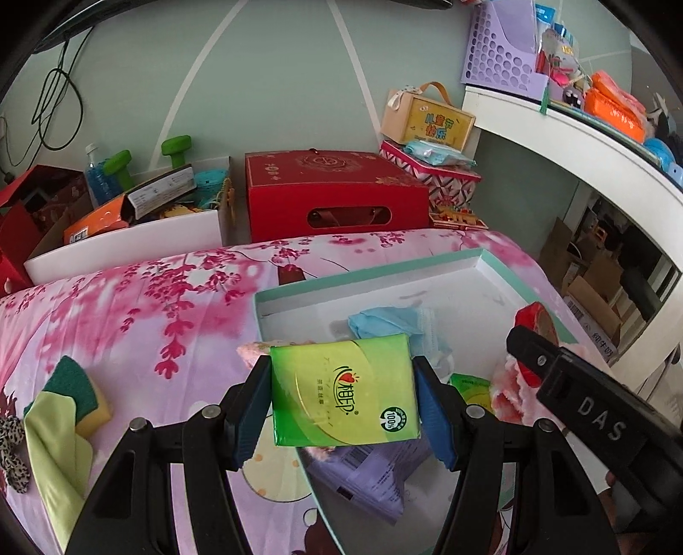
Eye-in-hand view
Which one is closer up, pixel (494,345) or pixel (433,180)? Answer in JSON.
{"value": "pixel (494,345)"}
Which one is closer up, pixel (124,392) or pixel (519,336)? Answer in JSON.
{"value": "pixel (519,336)"}
Which one is closer up, pixel (266,303) or pixel (358,465)? Answer in JSON.
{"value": "pixel (358,465)"}
Is pixel (152,204) more than 200 mm from where the picture was taken? Answer in JSON.
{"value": true}
How long would a straight line from pixel (152,204) to pixel (358,465) be in millimetres? Answer in JSON.
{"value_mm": 405}
So how far is pixel (494,345) from pixel (519,336) in millimetres? Answer in JSON.
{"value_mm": 124}
